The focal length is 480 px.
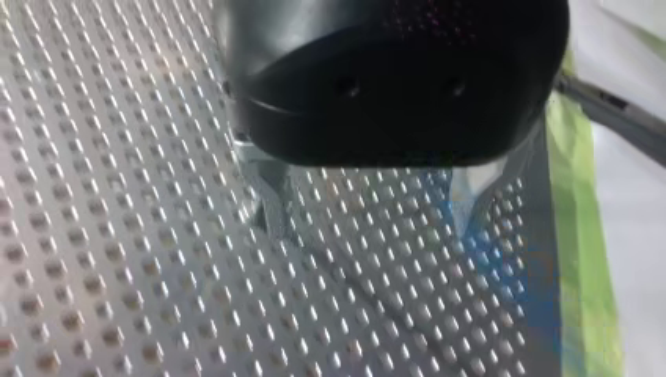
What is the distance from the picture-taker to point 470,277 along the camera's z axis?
333mm

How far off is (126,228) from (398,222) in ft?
0.574

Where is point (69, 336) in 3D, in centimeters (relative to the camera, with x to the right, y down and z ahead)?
(-12.8, 6.4, 22.8)

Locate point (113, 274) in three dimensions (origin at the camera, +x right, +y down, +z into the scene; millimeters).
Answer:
(-117, 37, 250)

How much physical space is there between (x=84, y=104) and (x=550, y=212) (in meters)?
0.358

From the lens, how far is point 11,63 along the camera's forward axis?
0.293 metres

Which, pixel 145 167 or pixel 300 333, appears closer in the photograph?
pixel 300 333

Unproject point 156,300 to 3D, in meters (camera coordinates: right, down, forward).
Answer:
(-0.095, 0.051, 0.250)

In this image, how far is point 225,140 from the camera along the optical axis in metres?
0.322

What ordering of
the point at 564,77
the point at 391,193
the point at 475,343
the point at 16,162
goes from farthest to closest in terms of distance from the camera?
the point at 564,77 > the point at 391,193 > the point at 475,343 > the point at 16,162

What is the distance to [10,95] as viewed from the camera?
0.282 m

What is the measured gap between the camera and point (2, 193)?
0.251 metres

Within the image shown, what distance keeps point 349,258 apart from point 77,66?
0.705ft

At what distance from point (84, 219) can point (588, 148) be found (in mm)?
438

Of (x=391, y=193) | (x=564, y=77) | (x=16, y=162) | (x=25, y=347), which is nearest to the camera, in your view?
(x=25, y=347)

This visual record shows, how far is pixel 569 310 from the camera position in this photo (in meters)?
0.349

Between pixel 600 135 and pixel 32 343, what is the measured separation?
19.66 inches

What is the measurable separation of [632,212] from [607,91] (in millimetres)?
179

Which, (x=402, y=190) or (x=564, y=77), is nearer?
(x=402, y=190)

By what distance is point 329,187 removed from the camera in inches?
13.14

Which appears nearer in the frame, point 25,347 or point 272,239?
point 25,347

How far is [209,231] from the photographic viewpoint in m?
0.282

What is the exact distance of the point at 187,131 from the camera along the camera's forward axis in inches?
12.36
